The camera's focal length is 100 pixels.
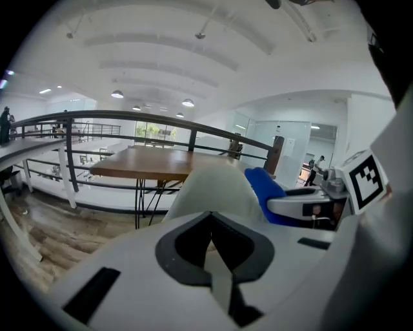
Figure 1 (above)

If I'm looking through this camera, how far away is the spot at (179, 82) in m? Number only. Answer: 3.42
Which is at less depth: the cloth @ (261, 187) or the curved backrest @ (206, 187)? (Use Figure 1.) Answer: cloth
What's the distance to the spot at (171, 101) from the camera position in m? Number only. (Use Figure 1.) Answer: 4.65
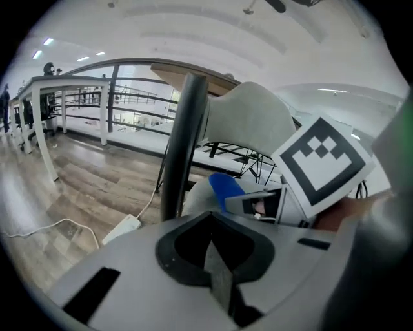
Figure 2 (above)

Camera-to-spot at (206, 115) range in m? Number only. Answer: 0.18
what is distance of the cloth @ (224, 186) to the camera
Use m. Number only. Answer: 0.18
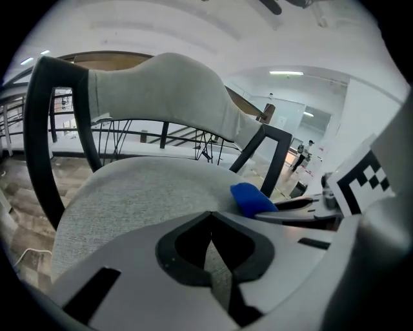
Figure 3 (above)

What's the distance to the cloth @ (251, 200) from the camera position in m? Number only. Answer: 0.15
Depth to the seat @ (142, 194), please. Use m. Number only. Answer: 0.13
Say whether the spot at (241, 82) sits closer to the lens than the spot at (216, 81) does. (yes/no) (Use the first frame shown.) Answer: Yes.
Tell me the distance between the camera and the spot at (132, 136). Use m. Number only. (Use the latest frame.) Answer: 1.84
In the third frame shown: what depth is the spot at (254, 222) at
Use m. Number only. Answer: 0.08
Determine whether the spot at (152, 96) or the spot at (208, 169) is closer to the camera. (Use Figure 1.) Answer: spot at (208, 169)
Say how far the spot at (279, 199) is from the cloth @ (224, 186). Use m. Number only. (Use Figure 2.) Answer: 0.11
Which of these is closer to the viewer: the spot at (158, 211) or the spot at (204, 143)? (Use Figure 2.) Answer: spot at (204, 143)
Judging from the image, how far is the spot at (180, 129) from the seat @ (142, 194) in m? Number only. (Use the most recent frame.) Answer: 2.53
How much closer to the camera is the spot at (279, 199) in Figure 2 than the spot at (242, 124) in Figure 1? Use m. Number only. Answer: 3.95
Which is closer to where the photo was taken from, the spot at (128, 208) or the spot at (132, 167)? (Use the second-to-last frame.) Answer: spot at (128, 208)
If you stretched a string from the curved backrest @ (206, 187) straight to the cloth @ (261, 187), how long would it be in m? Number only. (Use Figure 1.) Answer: 0.22
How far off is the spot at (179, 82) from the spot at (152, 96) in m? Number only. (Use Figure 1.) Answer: 1.81
